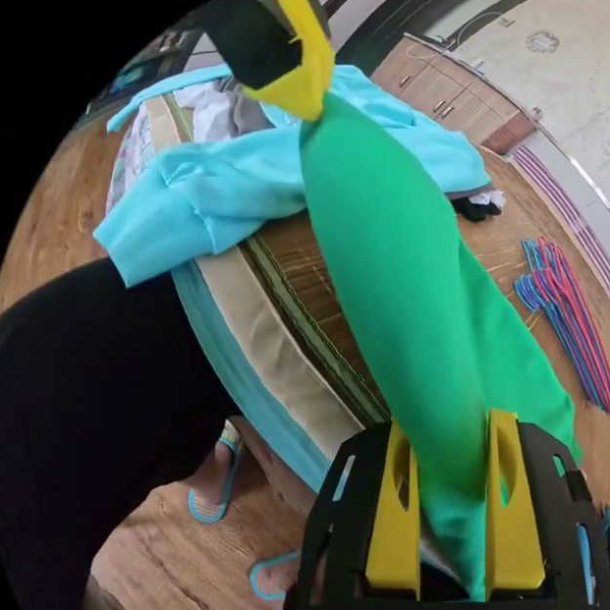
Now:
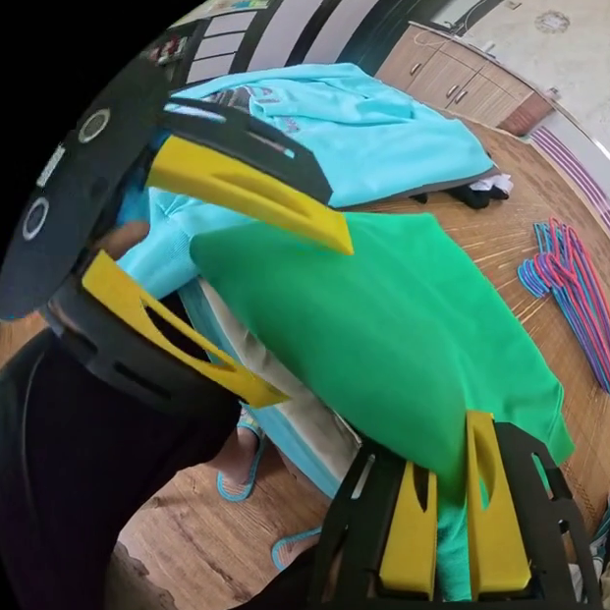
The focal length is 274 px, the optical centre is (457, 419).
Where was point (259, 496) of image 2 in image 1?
[234, 517]
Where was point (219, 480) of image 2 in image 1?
[190, 499]
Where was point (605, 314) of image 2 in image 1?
[592, 330]
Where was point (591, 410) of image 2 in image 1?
[583, 421]
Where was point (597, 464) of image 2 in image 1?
[592, 474]
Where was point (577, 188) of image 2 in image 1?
[553, 207]
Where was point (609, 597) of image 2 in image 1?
out of view
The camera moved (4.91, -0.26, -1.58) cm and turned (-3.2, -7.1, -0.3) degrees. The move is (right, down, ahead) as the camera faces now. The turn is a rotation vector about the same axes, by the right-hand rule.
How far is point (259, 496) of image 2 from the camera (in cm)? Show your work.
Same point in image 1: (234, 517)
Lens distortion: too large to triangulate
Depth ≈ 53.8 cm
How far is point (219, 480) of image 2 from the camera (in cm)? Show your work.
Same point in image 1: (190, 499)
Lens distortion: too large to triangulate
Depth ≈ 48.3 cm
